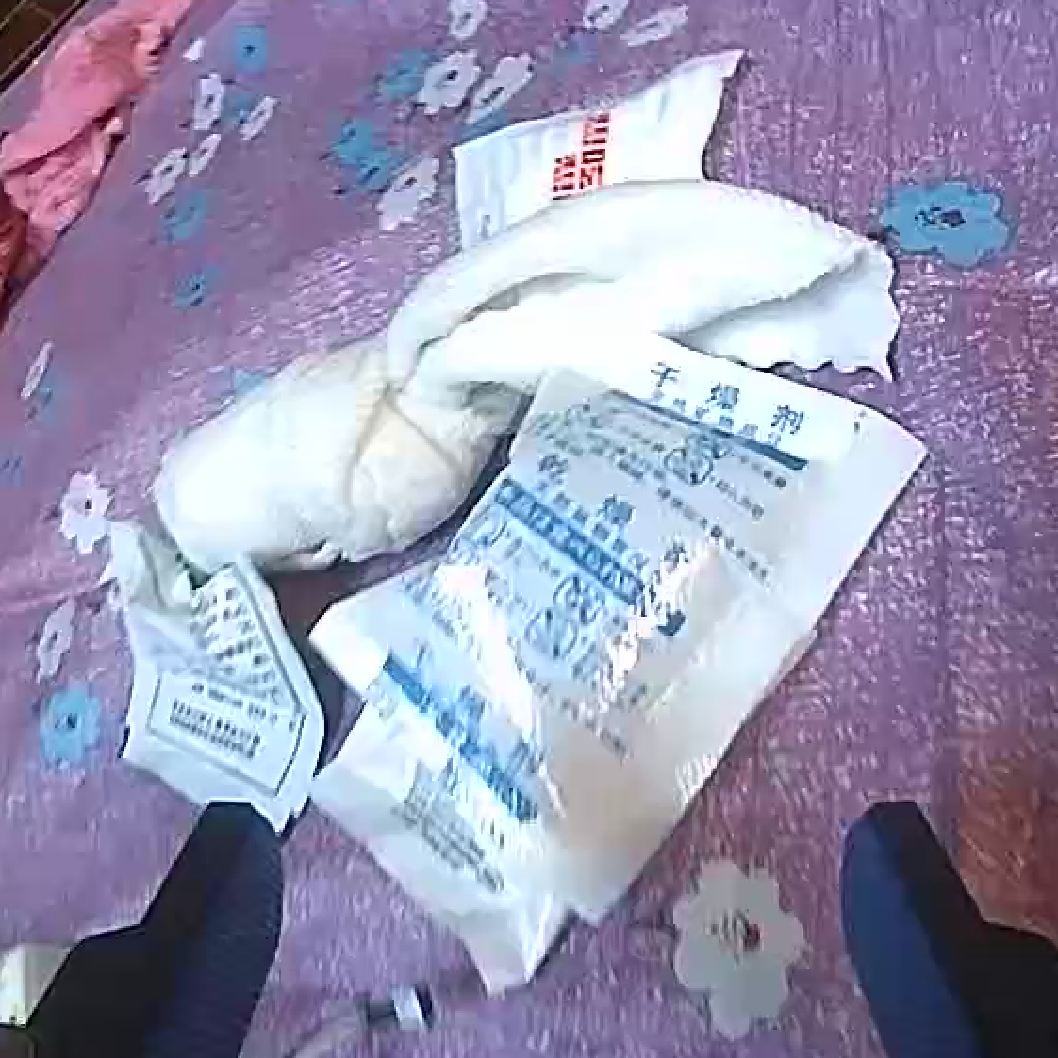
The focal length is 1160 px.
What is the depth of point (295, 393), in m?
0.228
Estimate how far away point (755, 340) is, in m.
0.192
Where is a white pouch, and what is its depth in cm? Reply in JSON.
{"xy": [551, 683], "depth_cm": 17.0}
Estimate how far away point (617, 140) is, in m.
0.233
